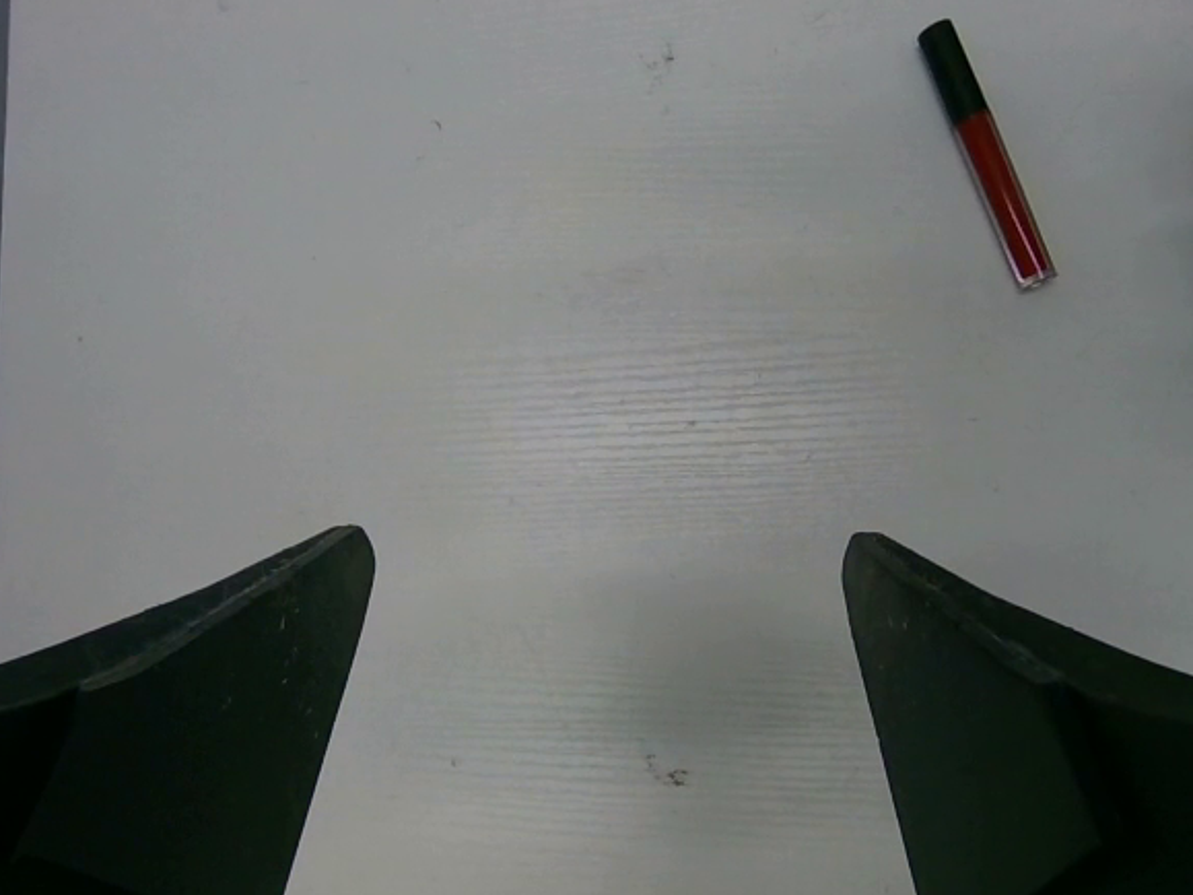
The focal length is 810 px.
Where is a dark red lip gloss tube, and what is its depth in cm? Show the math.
Position in the image: (940, 44)
Edges: (932, 24), (1040, 286)
Size in pixels = √((1040 - 932)² + (286 - 24)²) = 283 px
Physical size ≈ 10.4 cm
Distance from the camera = focal length · physical size / size in pixels = 810 · 10.4 / 283 = 29.8 cm
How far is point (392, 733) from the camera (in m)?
0.305
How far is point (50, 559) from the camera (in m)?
0.326
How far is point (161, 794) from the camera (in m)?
0.086
